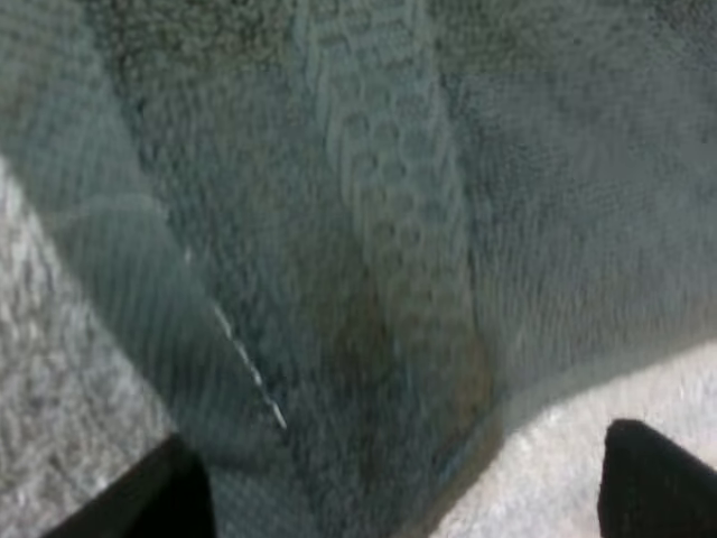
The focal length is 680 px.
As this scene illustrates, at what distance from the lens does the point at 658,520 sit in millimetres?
82

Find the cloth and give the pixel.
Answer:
(370, 224)

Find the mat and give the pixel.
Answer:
(45, 370)

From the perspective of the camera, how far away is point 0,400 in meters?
0.10
